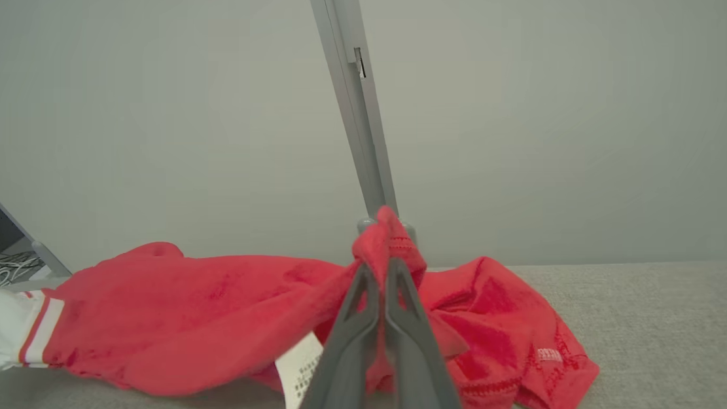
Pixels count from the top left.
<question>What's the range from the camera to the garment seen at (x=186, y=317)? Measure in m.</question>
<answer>Roughly 0.219 m.</answer>
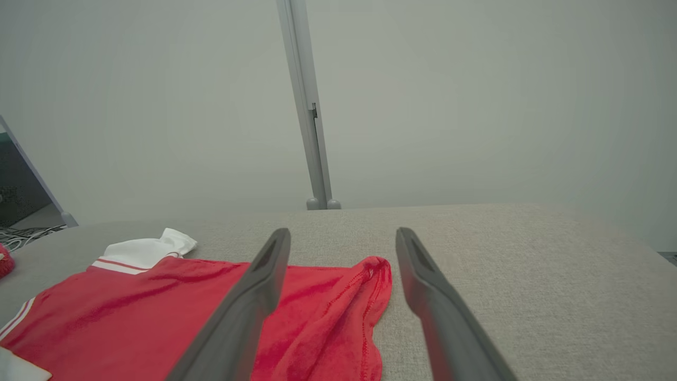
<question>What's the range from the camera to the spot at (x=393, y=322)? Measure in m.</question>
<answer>Roughly 0.233 m.</answer>
